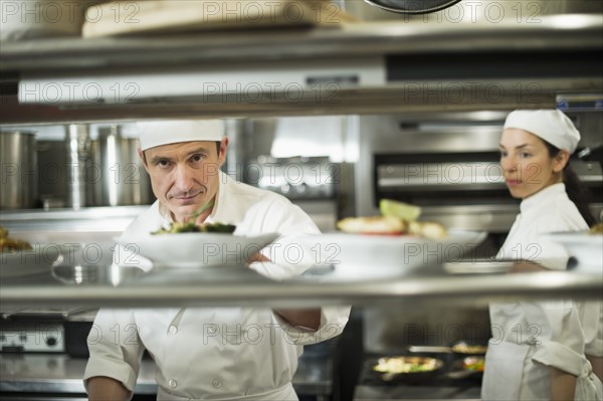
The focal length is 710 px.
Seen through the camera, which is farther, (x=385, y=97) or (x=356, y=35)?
(x=385, y=97)

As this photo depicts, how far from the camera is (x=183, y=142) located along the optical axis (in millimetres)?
1474

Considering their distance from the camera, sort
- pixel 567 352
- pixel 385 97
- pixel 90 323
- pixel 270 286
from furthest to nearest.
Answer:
pixel 90 323
pixel 567 352
pixel 385 97
pixel 270 286

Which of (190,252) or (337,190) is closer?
(190,252)

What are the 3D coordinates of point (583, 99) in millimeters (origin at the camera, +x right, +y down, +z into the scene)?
(599, -214, 1519)

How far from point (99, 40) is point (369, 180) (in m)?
2.02

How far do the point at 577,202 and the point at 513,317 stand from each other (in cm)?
30

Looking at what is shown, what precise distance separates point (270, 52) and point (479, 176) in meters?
1.97

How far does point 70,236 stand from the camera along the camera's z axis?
287 centimetres

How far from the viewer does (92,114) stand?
1.12 metres

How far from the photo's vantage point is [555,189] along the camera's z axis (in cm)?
158

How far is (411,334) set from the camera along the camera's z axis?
2777 millimetres

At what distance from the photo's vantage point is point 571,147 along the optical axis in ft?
5.32

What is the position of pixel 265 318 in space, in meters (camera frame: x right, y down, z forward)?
(-0.07, 0.24, 1.48)

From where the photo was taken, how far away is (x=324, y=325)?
1299 mm

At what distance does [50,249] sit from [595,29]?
0.75 meters

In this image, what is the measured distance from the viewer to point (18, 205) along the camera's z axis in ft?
9.71

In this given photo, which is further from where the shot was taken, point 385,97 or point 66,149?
point 66,149

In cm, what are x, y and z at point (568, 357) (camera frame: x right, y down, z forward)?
(56, 33, 149)

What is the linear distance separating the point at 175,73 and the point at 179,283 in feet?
0.80

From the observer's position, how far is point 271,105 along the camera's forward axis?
109 centimetres

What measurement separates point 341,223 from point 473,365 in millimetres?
1468

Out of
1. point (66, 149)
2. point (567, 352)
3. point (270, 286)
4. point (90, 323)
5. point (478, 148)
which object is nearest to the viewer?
point (270, 286)
